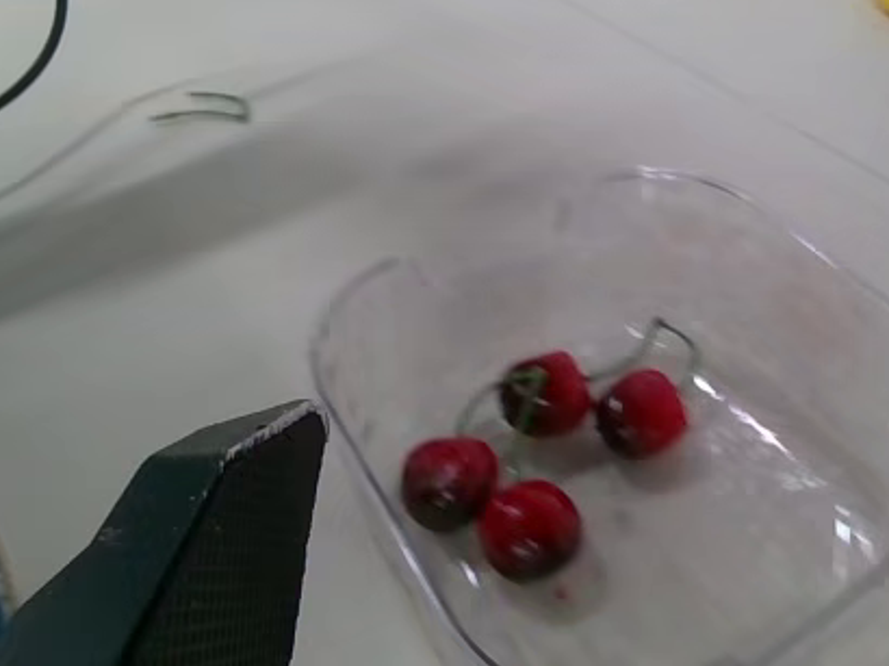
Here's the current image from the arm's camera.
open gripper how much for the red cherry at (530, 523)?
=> Looks like 3.0 centimetres.
